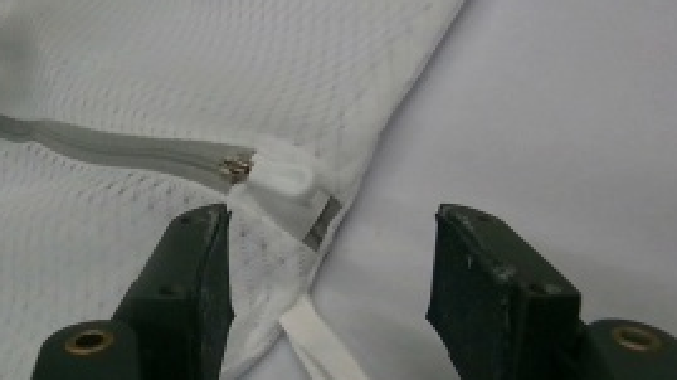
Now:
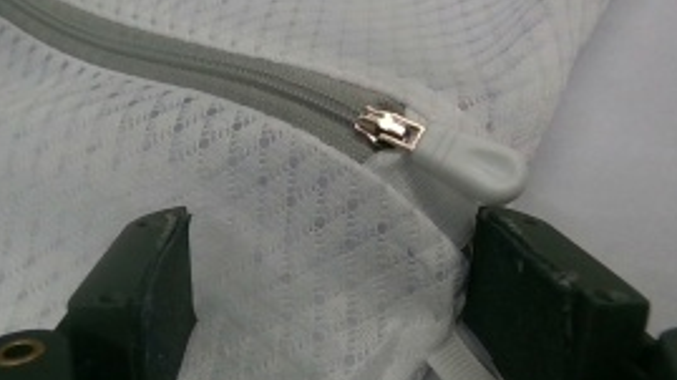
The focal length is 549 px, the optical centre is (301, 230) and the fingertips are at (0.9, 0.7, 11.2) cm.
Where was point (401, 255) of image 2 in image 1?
[257, 250]
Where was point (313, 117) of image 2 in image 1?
[198, 171]
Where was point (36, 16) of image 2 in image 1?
[55, 138]
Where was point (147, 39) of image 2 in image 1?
[116, 139]
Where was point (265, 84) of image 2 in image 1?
[173, 156]
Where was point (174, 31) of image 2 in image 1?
[133, 131]
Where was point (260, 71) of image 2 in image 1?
[171, 148]
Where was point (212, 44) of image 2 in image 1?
[151, 135]
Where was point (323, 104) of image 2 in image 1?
[201, 162]
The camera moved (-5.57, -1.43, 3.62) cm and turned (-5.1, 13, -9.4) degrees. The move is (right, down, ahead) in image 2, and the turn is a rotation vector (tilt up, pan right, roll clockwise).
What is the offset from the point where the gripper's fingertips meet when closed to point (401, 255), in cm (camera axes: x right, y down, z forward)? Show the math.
In image 1: (257, 250)
Lens distortion: small
With the camera's turn undone = (257, 250) rotated by (5.1, -13, 9.4) degrees = (129, 183)
Parallax in x = 129 − 401 = -272 px
Pixels from centre = 129 − 301 = -172 px
Depth = (focal length × move right − pixels from centre × move ahead) ÷ parallax = (549 × (-5.57) − (-172) × 3.62) ÷ (-272) = (-3057.93 − (-622.64)) ÷ (-272) = -2435.29 ÷ (-272) = 9.0 cm
Right of the camera = (x − centre x) × depth ÷ focal length = (401 − 301) × 9.0 ÷ 549 = 1.6 cm
Down from the camera = (y − centre y) × depth ÷ focal length = (255 − 230) × 9.0 ÷ 549 = 0.4 cm
From the fingertips = (right, down, depth) − fingertips = (1.6, 0.4, 9.0) − (0.9, 0.7, 11.2) = (0.7, -0.3, -2.2) cm
Is that point where the fingertips would close? yes
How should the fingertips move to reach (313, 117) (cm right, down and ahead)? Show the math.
In image 1: (198, 171)
Lens distortion: small
With the camera's turn undone = (198, 171) rotated by (5.1, -13, 9.4) degrees = (75, 87)
Parallax in x = 75 − 313 = -238 px
Pixels from centre = 75 − 301 = -226 px
Depth = (focal length × move right − pixels from centre × move ahead) ÷ parallax = (549 × (-5.57) − (-226) × 3.62) ÷ (-238) = (-3057.93 − (-818.12)) ÷ (-238) = -2239.81 ÷ (-238) = 9.4 cm
Right of the camera = (x − centre x) × depth ÷ focal length = (313 − 301) × 9.4 ÷ 549 = 0.2 cm
Down from the camera = (y − centre y) × depth ÷ focal length = (117 − 230) × 9.4 ÷ 549 = -1.9 cm
From the fingertips = (right, down, depth) − fingertips = (0.2, -1.9, 9.4) − (0.9, 0.7, 11.2) = (-0.7, -2.6, -1.8) cm
Is that point where the fingertips would close? no
